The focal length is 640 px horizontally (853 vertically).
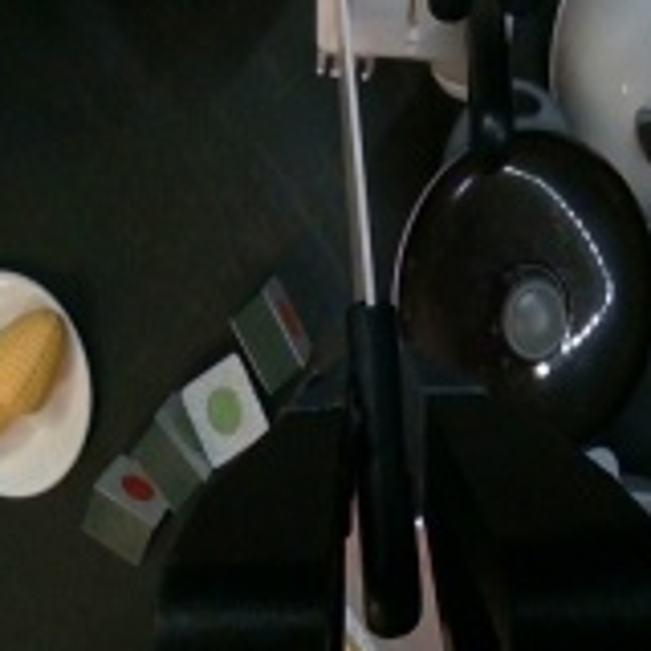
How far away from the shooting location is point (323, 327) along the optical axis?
0.361 meters

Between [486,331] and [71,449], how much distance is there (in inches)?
9.63

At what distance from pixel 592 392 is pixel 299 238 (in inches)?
6.42

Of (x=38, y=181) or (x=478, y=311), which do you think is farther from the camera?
(x=38, y=181)

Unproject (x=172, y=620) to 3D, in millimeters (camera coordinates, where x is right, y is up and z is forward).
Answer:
(-17, -25, 73)

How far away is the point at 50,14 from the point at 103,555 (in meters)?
0.237

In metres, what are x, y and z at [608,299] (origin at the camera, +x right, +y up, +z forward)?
(0.124, 0.009, 0.275)

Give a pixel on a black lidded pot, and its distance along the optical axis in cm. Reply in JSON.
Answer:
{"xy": [514, 278], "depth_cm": 27.0}

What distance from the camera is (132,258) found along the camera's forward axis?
36.5 cm

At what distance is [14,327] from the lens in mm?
349

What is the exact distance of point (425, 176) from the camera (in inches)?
13.53

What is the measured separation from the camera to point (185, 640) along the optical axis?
72 mm

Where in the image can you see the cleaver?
(368, 238)

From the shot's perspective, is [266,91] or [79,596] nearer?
[266,91]

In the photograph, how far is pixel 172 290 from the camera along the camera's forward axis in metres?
0.366

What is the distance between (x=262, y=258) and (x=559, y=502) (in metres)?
0.289

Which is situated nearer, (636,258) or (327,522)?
(327,522)

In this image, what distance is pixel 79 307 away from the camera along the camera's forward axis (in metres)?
0.372

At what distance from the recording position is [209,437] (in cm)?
35.5
